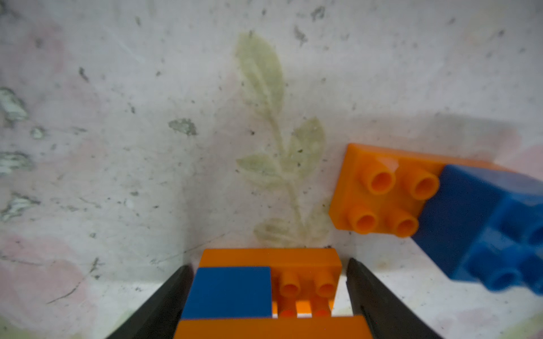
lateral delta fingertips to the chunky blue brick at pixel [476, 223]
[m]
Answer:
right: 0.061
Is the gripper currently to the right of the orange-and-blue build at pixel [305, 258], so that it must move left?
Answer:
No.
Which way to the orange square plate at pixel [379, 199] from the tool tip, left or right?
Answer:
right
